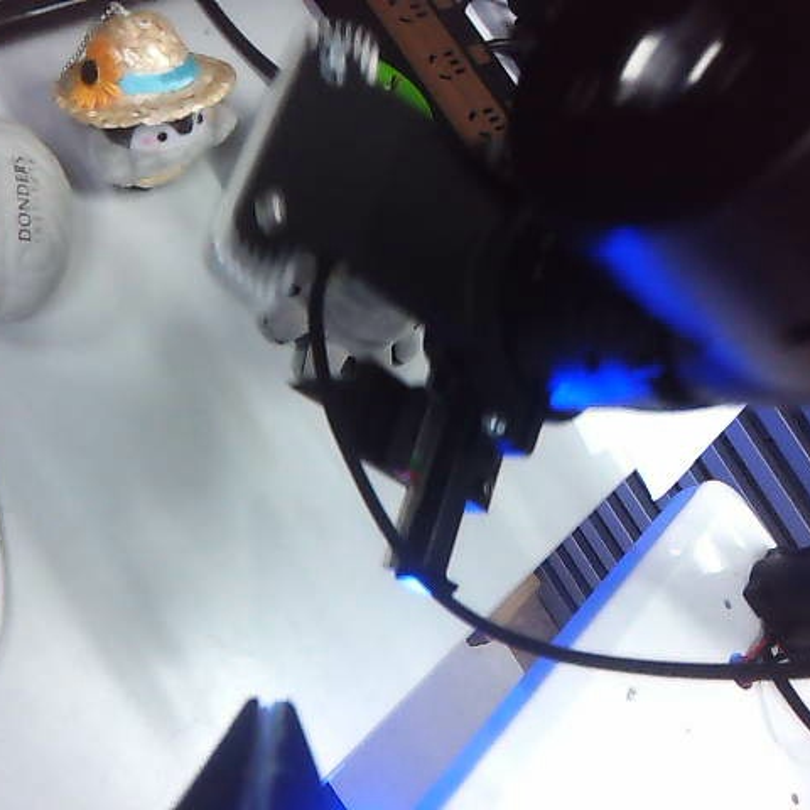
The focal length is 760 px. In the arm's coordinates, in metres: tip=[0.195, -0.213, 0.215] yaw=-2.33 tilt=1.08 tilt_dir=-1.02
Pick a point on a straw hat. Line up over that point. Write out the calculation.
Straw hat: pixel (147, 93)
Spot straight below the gripper: (35, 786)
Offset right in the image ≈ -0.018 m (as if seen from straight overhead; perspective puts the point's pixel right of the landing spot)
Offset up in the image ≈ 0.245 m
Image right, in the arm's axes = (cos(yaw), sin(yaw)) = (cos(-2.33), sin(-2.33)) = (-0.688, -0.725)
Image up, in the arm's axes = (-sin(yaw), cos(yaw)) = (0.725, -0.688)
Move = offset right × image right + offset up × image up = -0.018 × (-0.688, -0.725) + 0.245 × (0.725, -0.688) = (0.190, -0.156) m
Target = tip + move = (0.195, -0.213) + (0.190, -0.156) = (0.385, -0.369) m
Length of the move = √(0.190² + (-0.156)²) = 0.246 m
Lined up before moving (within 0.02 m)? 0.246 ≥ 0.02, so no
